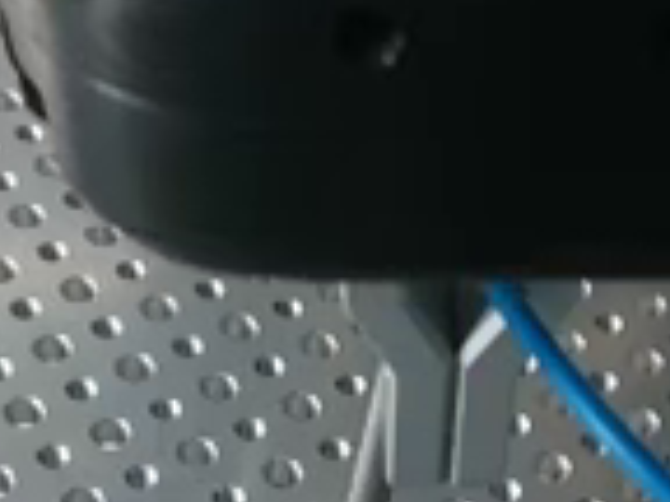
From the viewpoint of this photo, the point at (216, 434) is 31.9cm away.
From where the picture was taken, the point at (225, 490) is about 31.0cm away.
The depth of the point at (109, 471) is 30.8cm.
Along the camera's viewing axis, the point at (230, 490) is 31.0cm out.
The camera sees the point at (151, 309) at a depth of 34.6cm.
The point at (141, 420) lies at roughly 31.9cm from the camera.
